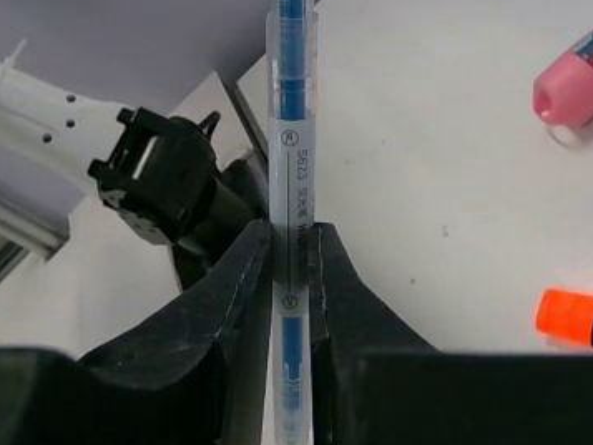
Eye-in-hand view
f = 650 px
Compared with the point at (58, 40), is the point at (386, 87) closer to the camera? Answer in JSON. Answer: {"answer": true}
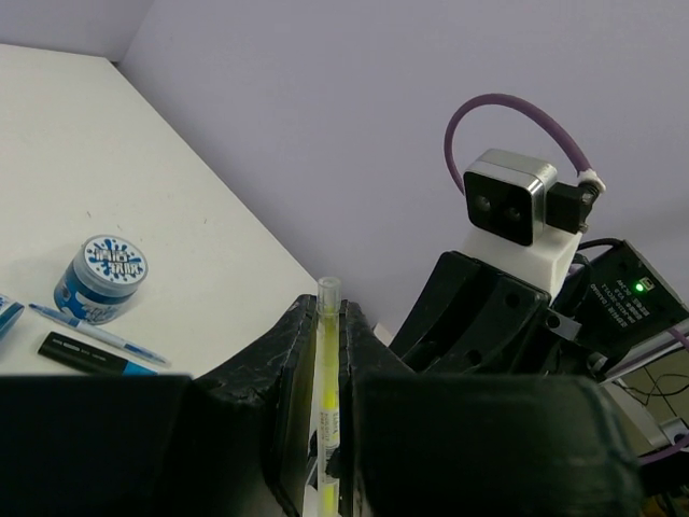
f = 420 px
Compared with the point at (211, 447), is the point at (360, 42) closer to the camera? Answer in JSON. Answer: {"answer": false}
